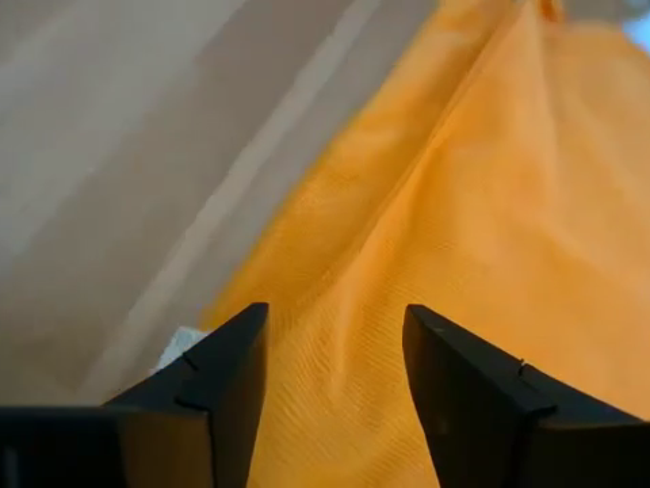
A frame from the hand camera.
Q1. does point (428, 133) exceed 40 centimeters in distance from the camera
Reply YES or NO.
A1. NO

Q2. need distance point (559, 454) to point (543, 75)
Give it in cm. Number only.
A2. 23.7

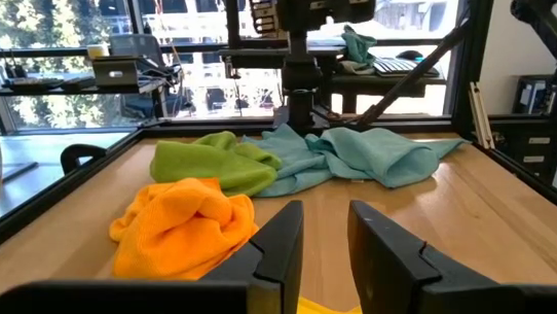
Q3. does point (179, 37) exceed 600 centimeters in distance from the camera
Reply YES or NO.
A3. NO

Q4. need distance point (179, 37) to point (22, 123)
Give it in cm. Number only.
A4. 196.4

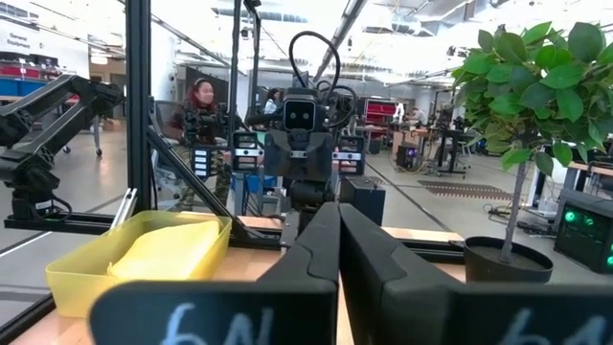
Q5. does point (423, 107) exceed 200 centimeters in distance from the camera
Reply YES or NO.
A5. YES

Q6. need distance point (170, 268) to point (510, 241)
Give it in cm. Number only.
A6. 52.6

